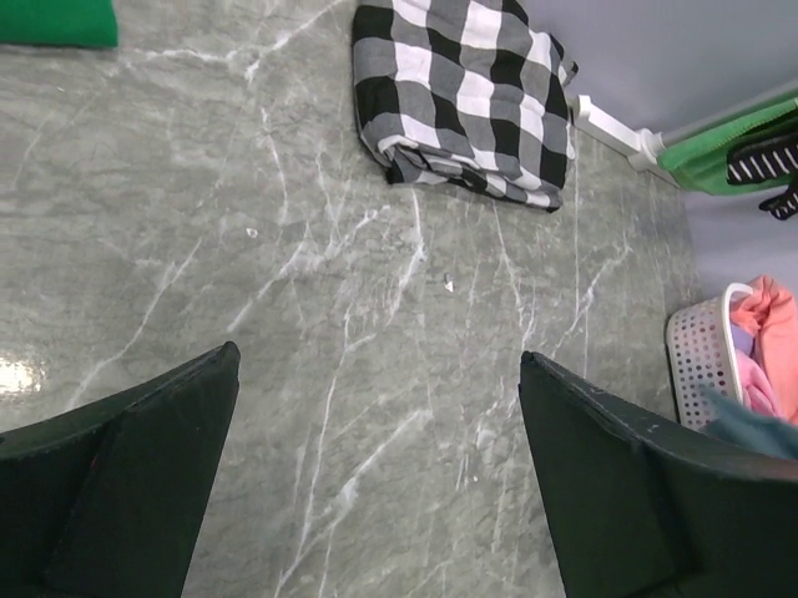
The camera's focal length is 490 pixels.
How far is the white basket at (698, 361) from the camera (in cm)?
61.4
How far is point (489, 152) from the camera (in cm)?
43.2
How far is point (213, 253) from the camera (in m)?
0.295
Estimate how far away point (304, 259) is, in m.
0.335
